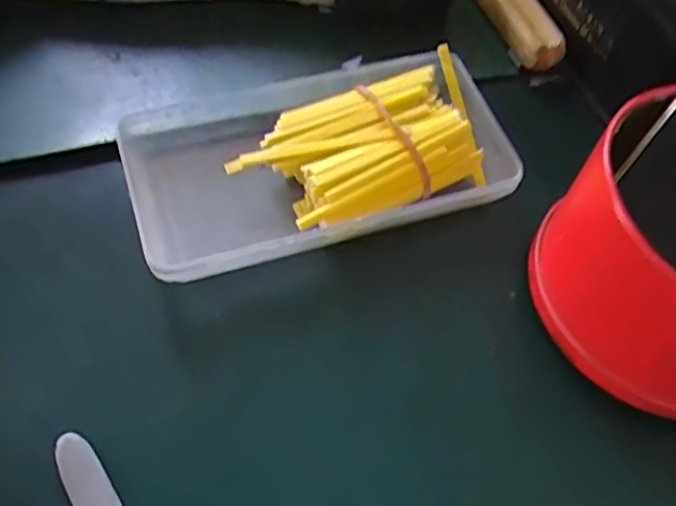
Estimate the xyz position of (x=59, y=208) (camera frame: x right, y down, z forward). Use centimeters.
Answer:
(-11.8, -1.9, 28.0)

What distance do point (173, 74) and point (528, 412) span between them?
218mm

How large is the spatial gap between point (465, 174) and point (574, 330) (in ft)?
0.271

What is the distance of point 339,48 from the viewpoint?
34.5 cm

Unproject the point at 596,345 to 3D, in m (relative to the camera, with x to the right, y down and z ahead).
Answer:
(0.090, 0.032, 0.230)

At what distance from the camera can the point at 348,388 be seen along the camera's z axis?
25.0cm

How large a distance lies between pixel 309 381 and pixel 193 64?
0.165m

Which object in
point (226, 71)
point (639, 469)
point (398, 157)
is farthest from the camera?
point (226, 71)

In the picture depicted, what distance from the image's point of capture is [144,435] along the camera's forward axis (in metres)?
0.238

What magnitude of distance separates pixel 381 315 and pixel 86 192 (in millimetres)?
136

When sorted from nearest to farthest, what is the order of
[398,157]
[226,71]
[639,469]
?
[639,469], [398,157], [226,71]

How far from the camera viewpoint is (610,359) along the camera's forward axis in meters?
0.230

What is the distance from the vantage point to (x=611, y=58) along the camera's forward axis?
0.990ft

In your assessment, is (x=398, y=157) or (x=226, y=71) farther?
(x=226, y=71)

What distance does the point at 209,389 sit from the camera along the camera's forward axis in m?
0.248

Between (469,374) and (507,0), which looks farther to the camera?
(507,0)

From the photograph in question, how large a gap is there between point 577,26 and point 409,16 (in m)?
0.083

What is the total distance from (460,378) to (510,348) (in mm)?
23

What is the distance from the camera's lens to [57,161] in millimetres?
280

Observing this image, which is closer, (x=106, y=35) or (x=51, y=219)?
(x=51, y=219)

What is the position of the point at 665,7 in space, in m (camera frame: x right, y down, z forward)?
(0.135, -0.101, 0.271)

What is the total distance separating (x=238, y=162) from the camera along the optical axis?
0.269 metres

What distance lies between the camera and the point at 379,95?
28.7 cm
